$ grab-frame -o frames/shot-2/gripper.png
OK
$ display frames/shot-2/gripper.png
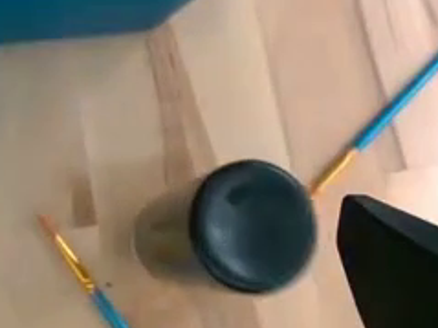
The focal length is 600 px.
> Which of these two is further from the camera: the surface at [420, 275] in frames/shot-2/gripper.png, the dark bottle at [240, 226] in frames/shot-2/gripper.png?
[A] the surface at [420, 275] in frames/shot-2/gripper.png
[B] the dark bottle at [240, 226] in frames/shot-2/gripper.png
[B]
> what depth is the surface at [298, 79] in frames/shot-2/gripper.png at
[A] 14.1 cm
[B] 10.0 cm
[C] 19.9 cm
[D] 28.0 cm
[D]
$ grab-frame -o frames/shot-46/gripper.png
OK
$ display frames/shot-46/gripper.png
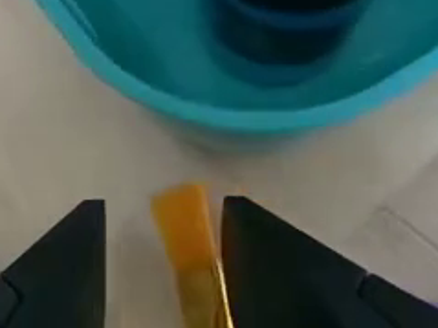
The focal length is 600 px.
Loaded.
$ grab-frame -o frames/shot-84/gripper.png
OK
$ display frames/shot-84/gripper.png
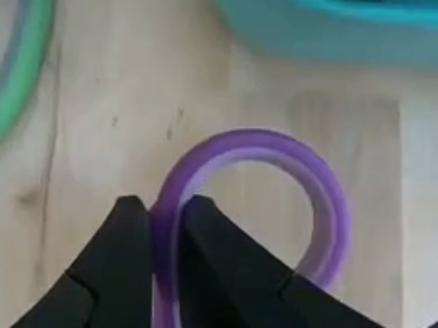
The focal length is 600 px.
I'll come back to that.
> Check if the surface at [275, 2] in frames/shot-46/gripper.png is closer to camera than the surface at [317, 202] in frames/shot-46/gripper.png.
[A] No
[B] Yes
[B]
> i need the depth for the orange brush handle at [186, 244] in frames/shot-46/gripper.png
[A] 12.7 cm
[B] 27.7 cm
[A]
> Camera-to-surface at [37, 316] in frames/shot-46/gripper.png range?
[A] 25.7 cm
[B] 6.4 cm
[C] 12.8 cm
[B]
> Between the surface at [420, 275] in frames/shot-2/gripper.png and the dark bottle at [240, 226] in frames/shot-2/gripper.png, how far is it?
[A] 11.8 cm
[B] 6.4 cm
[B]
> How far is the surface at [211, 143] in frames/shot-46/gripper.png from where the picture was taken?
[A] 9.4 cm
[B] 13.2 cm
[B]
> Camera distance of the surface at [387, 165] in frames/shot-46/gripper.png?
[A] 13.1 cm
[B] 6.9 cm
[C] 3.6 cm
[A]
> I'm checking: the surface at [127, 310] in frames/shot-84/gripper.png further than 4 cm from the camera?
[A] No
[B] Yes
[B]
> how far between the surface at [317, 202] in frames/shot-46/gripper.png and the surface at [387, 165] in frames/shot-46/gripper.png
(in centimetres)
1.6 cm
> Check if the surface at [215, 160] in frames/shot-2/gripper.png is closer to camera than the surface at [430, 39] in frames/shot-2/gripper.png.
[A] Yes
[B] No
[A]
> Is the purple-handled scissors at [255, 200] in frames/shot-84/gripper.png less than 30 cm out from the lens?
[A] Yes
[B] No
[A]
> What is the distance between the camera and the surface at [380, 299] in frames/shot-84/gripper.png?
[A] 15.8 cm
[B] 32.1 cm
[A]
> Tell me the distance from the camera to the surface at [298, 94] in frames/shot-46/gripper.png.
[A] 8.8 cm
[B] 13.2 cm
[B]
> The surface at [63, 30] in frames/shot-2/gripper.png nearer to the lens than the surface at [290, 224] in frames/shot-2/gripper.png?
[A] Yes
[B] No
[B]
